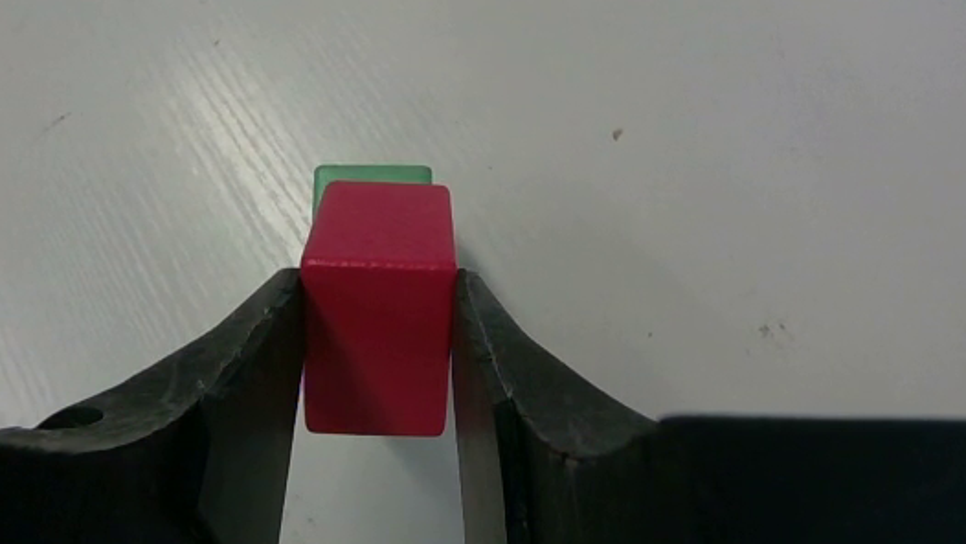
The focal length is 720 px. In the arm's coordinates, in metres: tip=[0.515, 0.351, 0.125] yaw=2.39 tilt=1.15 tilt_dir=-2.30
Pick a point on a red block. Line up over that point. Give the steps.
Red block: pixel (379, 265)
Spot straight below the gripper: (377, 287)
Offset right in the image: about 0.002 m
Offset up in the image: about 0.002 m
Image right, in the arm's axes = (cos(yaw), sin(yaw)) = (cos(2.39), sin(2.39)) = (-0.731, 0.683)
Image up, in the arm's axes = (-sin(yaw), cos(yaw)) = (-0.683, -0.731)
Move = offset right * image right + offset up * image up = 0.002 * (-0.731, 0.683) + 0.002 * (-0.683, -0.731) = (-0.003, 0.000) m
Goal = tip + move = (0.515, 0.351) + (-0.003, 0.000) = (0.512, 0.351) m
Distance to move = sqrt((-0.003)^2 + 0.000^2) = 0.003 m
Already lined up (within 0.02 m)? 0.003 < 0.02, so yes
